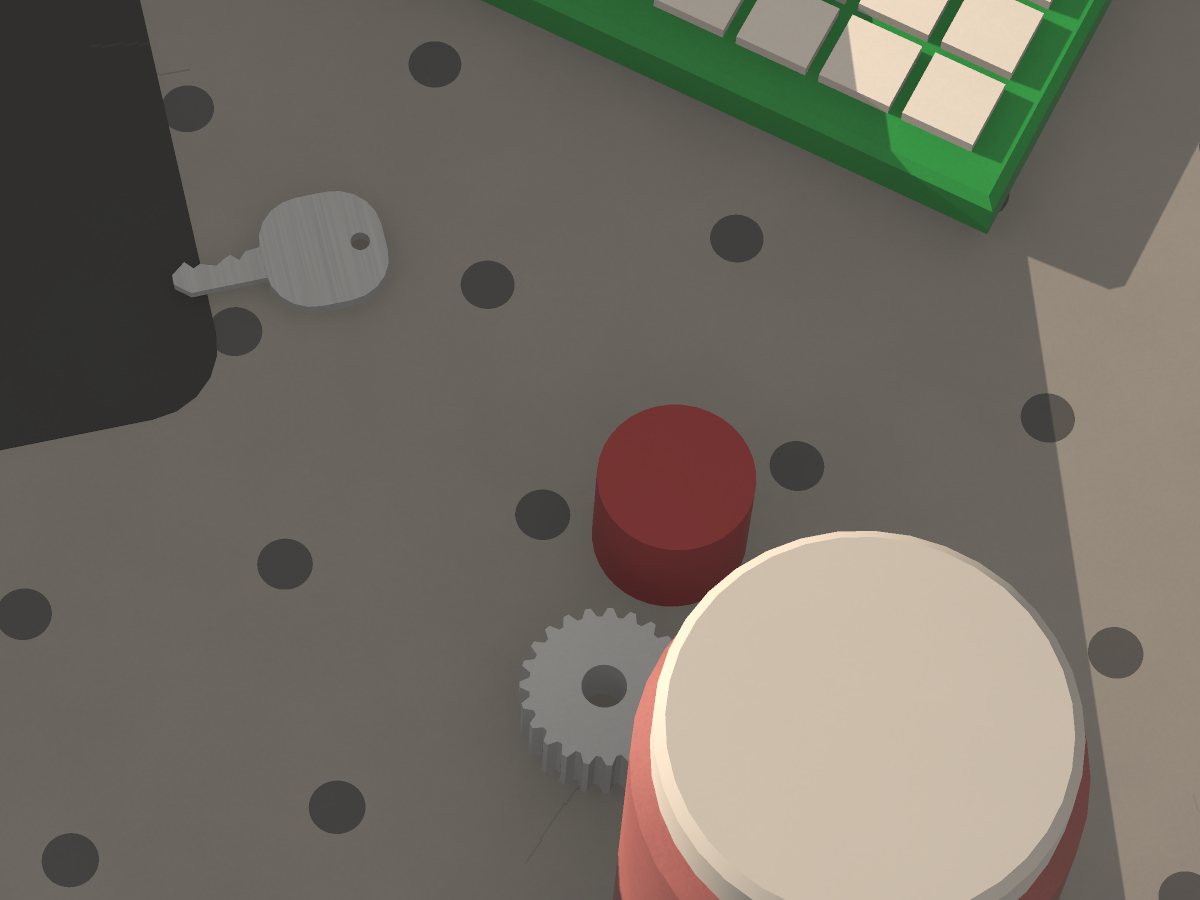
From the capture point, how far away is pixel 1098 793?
0.932 metres

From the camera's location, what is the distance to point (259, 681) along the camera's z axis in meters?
0.936

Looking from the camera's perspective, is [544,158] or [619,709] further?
[544,158]

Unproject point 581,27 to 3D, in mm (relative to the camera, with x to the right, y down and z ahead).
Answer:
(-4, -88, 988)

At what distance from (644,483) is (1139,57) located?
158 mm

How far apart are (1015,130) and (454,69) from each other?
0.387ft

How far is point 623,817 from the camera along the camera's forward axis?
84.6 cm

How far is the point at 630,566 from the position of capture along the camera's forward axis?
933 millimetres

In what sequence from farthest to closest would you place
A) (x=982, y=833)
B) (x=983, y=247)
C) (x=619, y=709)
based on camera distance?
(x=983, y=247), (x=619, y=709), (x=982, y=833)

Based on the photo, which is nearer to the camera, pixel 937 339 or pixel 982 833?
pixel 982 833

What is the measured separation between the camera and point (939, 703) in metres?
0.806

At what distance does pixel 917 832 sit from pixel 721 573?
5.95 inches

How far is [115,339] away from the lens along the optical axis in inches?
38.00

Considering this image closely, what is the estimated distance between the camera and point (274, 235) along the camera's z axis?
97.3cm

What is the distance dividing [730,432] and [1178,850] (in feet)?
0.393

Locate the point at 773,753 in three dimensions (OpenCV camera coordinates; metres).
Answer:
(0.029, 0.051, 0.801)

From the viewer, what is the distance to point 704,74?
98.1 centimetres

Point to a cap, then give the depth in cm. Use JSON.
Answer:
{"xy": [672, 504], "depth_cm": 92.3}
